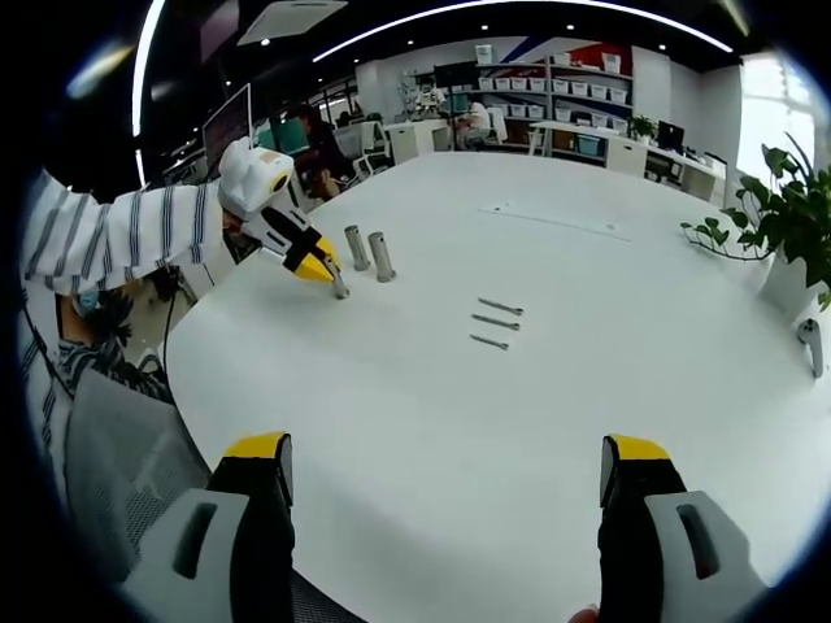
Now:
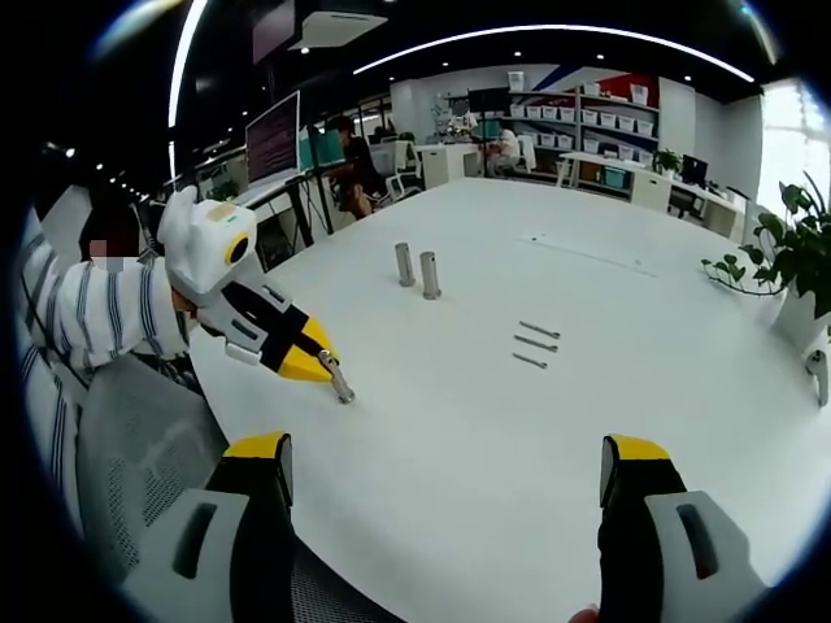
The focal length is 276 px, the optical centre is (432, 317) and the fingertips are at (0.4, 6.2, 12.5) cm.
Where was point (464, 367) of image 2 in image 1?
[418, 354]
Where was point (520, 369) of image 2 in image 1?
[479, 351]
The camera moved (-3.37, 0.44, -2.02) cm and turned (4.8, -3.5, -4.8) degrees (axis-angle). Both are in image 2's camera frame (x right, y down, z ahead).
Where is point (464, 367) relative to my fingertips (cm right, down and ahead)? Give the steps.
In image 1: (418, 354)
Lens distortion: small
Without the rotation = (418, 354) rotated by (-4.8, 3.5, 4.8) degrees = (431, 377)
Shift in x = 431 - 464 = -33 px
Pixels from centre = 431 - 432 = -1 px
Depth = (focal length * move right - pixels from centre * move ahead) / shift = (276 * (-3.37) - (-1) * (-2.02)) / (-33) = (-930.12 - 2.02) / (-33) = -932.14 / (-33) = 28.2 cm
Right of the camera = (x - centre x) * depth / focal length = (464 - 432) * 28.2 / 276 = 3.3 cm
Down from the camera = (y - centre y) * depth / focal length = (367 - 317) * 28.2 / 276 = 5.1 cm
From the fingertips = (right, down, depth) - fingertips = (3.3, 5.1, 28.2) - (0.4, 6.2, 12.5) = (2.9, -1.1, 15.7) cm
Would closing now pinch that exact spot? no
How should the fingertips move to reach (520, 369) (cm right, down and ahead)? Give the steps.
In image 1: (479, 351)
Lens distortion: too large to triangulate
Depth by eye ≈ 26.8 cm
Right of the camera ≈ 9.0 cm
Down from the camera ≈ 5.3 cm
From the fingertips = (right, down, depth) - fingertips = (9.0, 5.3, 26.8) - (0.4, 6.2, 12.5) = (8.6, -0.9, 14.3) cm
Would closing now pinch that exact spot? no
